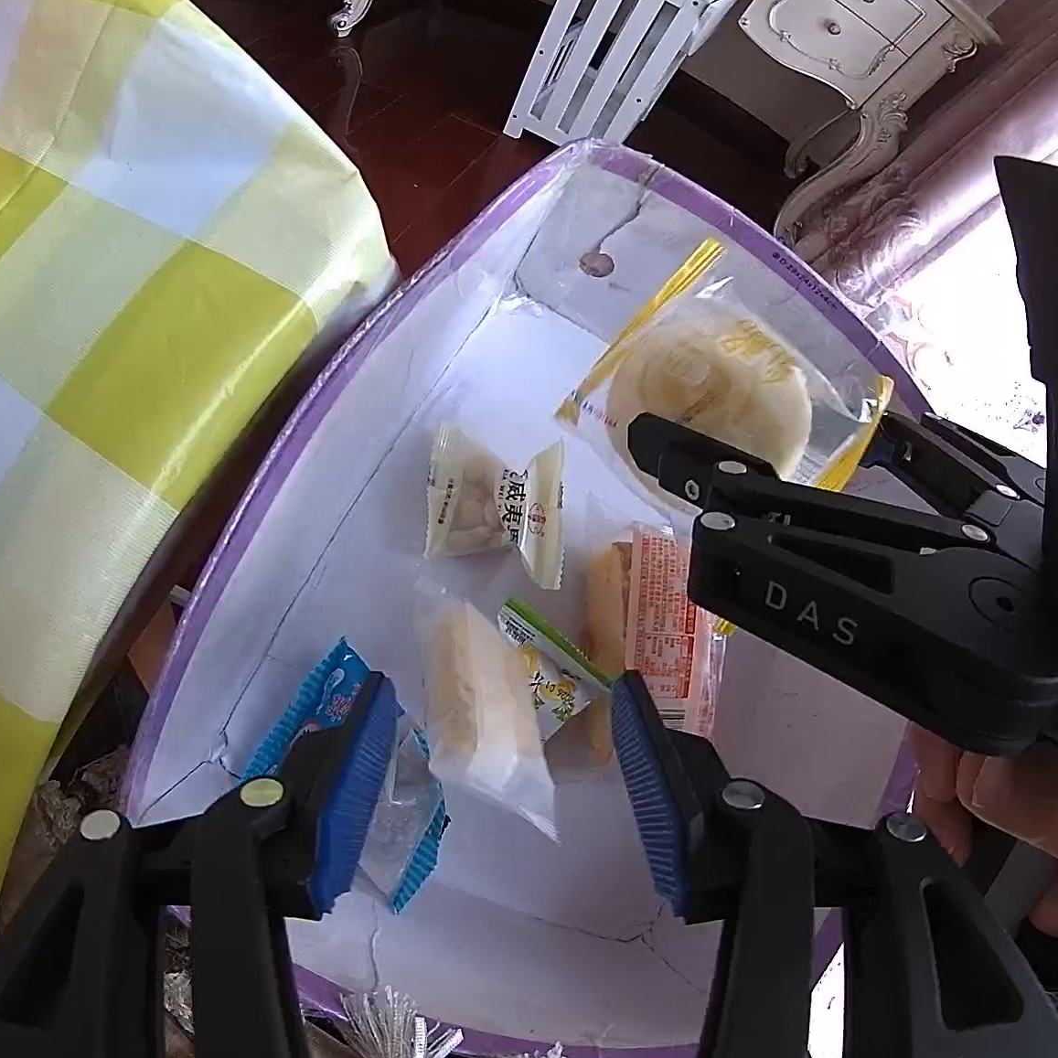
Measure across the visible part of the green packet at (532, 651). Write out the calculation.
Actual size: about 5.4 cm
Edges: (501, 608), (577, 712)
Apparent size = sqrt((577 - 501)^2 + (712 - 608)^2) = 129 px
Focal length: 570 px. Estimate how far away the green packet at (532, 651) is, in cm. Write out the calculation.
Distance = focal length * actual size / apparent size = 570 * 5.4 / 129 = 23.9 cm
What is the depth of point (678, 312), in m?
0.16
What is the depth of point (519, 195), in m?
0.18
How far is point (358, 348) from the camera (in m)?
0.14
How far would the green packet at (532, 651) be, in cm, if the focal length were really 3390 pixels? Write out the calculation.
Distance = focal length * actual size / apparent size = 3390 * 5.4 / 129 = 141.9 cm
